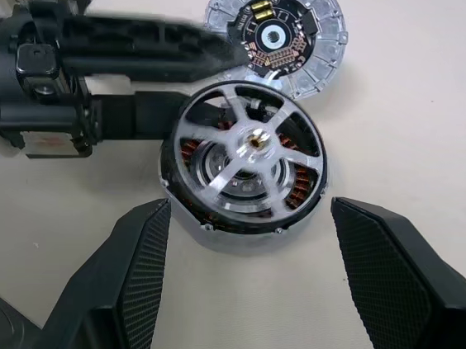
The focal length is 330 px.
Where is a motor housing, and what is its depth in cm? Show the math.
Position in the image: (242, 167)
Edge pixels: (161, 157), (325, 157)
Size in the image = 325 - 161 = 164 px
Physical size ≈ 8.0 cm
Depth = focal length × physical size / size in the image = 330 × 8.0 / 164 = 16.1 cm
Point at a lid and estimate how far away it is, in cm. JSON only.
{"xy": [278, 34], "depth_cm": 20.4}
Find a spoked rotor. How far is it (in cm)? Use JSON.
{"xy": [253, 144], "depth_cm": 14.9}
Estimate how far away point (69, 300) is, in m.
0.060
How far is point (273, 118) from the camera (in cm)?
15.9
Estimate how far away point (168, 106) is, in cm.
15.0
